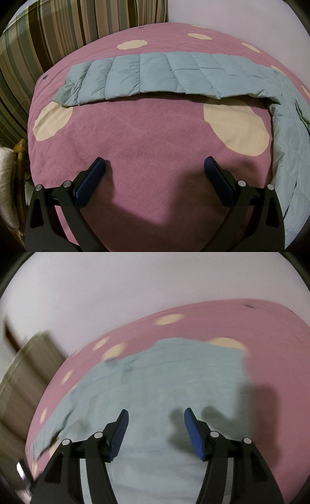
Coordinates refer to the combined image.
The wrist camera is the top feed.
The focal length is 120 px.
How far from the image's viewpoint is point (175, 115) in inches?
5.48

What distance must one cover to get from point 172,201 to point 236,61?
0.292 meters

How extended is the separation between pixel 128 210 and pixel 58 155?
108mm

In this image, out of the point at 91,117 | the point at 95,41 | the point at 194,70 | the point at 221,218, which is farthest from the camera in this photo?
the point at 95,41

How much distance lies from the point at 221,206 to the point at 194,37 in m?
0.515

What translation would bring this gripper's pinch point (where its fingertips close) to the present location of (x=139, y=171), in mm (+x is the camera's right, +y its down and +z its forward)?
(-15, 7, -26)

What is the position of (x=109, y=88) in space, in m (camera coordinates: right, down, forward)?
(-0.067, -0.054, 0.160)

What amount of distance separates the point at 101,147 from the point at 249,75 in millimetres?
280

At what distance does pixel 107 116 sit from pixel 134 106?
3.7 cm

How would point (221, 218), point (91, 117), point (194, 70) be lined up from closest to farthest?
1. point (221, 218)
2. point (91, 117)
3. point (194, 70)

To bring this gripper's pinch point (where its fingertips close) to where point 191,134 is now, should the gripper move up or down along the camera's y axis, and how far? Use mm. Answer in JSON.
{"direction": "up", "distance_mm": 26}

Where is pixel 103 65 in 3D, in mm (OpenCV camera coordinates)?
(-102, -120, 197)

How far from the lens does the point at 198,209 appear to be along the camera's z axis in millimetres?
80

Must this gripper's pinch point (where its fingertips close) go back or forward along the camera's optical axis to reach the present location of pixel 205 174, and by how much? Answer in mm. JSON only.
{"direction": "back", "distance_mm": 32}

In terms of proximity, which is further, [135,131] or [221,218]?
[135,131]

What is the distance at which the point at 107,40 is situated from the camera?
41.8 cm

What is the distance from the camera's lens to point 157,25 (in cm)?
54.3

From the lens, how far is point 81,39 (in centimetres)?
44.2

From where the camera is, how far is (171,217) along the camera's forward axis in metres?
0.078

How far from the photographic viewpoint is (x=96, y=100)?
15.6 cm

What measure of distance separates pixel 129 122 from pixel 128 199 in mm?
85

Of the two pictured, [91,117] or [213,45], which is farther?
[213,45]

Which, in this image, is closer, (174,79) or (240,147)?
(240,147)

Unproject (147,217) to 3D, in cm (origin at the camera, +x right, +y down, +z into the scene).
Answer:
(-0.7, 7.8, 7.9)

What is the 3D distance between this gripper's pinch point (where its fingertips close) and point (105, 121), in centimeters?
7.4

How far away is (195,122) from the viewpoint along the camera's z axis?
0.134 meters

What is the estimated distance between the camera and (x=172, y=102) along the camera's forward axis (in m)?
0.152
